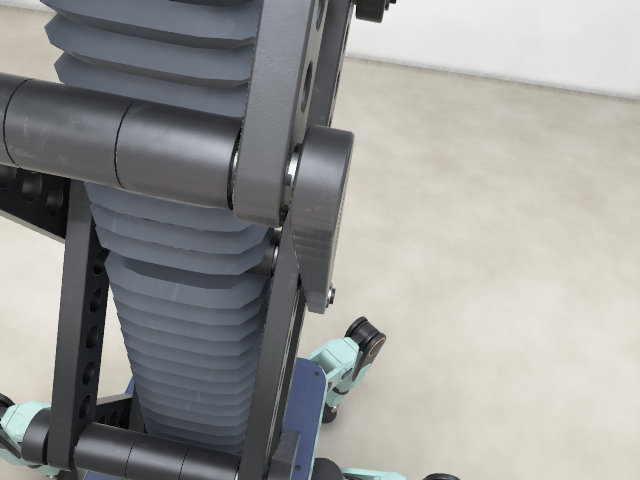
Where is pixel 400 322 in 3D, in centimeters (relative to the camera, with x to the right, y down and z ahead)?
(20.1, 20.6, 137.7)

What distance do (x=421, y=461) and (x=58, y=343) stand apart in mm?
859

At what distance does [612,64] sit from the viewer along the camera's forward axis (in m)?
2.227

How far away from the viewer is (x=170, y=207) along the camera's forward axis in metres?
0.402

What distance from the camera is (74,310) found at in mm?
491

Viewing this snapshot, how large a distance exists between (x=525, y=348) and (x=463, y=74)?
4.431 feet

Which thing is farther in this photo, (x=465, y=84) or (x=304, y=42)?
(x=465, y=84)

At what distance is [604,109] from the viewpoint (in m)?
2.237

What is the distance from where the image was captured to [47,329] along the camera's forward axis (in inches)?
49.30

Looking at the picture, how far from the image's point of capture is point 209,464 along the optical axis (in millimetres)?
528

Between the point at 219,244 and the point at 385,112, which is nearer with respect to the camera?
the point at 219,244

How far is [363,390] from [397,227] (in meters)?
0.549

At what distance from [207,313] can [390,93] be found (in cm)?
180.5

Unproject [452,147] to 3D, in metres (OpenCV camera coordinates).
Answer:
(0.464, -0.324, 1.930)

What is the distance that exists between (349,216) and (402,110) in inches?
25.23

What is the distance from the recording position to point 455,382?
4.185ft

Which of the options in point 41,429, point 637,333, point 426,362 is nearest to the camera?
point 41,429

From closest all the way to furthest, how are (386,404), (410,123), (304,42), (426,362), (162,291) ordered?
(304,42) → (162,291) → (386,404) → (426,362) → (410,123)

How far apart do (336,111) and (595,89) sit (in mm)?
1147

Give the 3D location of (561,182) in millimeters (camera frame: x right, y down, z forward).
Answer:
(815, -194, 1860)

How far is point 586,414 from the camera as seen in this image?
1.256m

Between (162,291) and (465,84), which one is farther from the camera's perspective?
(465,84)

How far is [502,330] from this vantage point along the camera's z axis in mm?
1396
